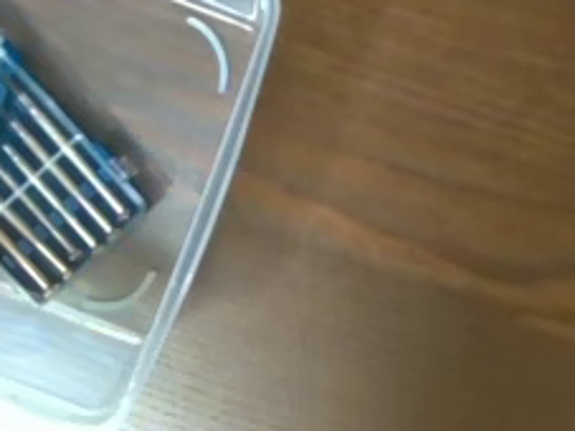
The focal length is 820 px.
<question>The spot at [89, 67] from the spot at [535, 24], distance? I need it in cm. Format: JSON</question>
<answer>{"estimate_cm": 21.0}</answer>
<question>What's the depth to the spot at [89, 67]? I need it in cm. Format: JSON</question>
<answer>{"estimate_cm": 38.7}</answer>
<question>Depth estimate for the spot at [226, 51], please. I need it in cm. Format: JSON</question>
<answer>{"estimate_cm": 38.4}</answer>
